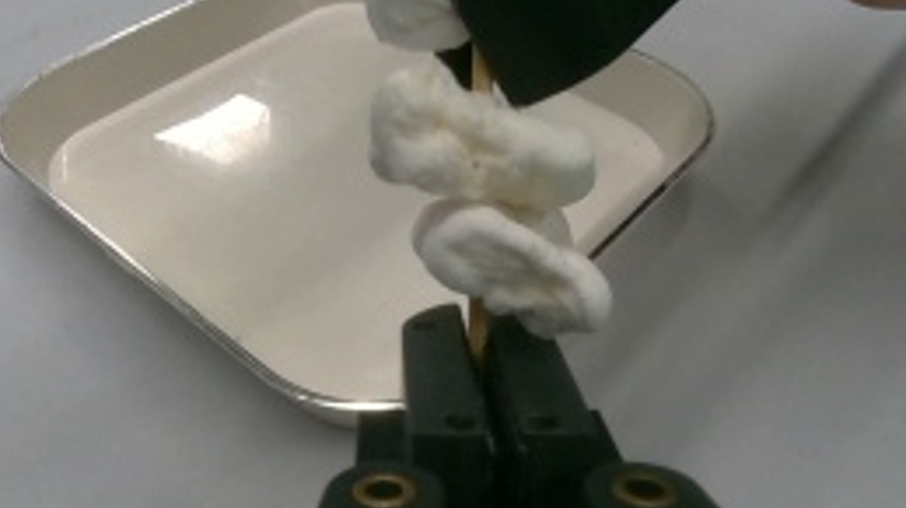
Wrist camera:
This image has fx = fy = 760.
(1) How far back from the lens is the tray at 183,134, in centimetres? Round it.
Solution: Its depth is about 22 cm.
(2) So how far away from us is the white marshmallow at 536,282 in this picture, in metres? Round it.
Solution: About 0.09 m from the camera.
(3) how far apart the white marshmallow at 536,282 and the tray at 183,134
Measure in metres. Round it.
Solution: My estimate is 0.16 m.
